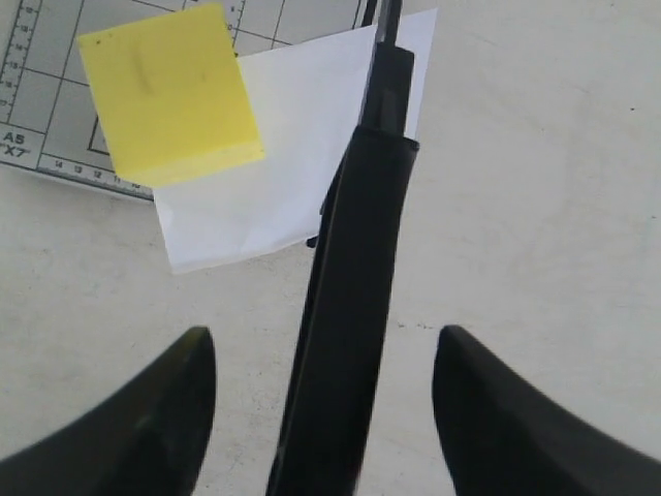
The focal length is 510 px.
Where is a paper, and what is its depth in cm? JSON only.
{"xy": [244, 212], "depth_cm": 27.4}
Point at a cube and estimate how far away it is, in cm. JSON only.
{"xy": [178, 121], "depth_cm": 21.3}
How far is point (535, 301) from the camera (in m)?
0.322
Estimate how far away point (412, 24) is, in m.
0.320
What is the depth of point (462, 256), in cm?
32.0
